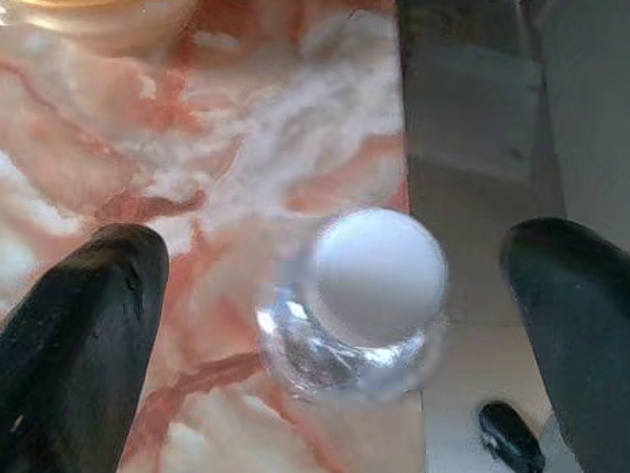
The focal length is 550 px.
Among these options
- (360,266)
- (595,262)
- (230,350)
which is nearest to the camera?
(595,262)

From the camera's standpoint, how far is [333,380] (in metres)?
0.140

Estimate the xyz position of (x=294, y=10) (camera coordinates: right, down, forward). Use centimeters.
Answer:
(-1.1, -12.6, 29.4)

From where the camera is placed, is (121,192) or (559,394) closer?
(559,394)

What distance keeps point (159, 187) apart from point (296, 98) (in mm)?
84

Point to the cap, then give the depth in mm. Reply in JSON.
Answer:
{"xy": [378, 270], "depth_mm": 113}

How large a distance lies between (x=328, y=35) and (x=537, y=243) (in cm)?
22.8

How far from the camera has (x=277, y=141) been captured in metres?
0.269

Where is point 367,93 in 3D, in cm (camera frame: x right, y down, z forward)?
(2.7, -7.5, 28.2)

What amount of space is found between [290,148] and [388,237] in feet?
0.529

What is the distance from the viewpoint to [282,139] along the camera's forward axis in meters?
0.270

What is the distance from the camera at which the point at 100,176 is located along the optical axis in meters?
0.257

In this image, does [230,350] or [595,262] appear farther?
[230,350]

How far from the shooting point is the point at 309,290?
0.380 feet

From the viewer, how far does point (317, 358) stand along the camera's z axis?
0.135 metres

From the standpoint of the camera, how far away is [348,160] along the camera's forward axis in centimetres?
26.9

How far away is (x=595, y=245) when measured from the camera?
8.5cm

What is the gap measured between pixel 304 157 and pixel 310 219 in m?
0.033
